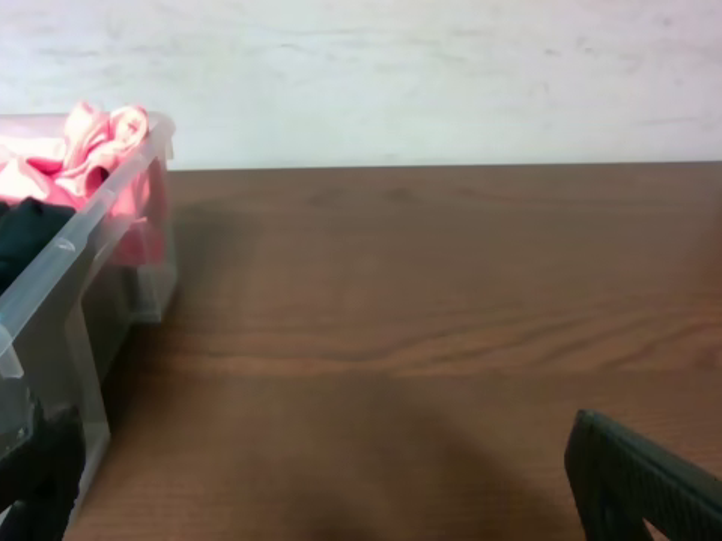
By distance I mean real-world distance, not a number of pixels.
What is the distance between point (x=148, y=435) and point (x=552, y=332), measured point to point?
The distance is about 0.290 m.
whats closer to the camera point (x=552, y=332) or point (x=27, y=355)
Point (x=27, y=355).
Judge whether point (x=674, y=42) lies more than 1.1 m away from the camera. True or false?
False
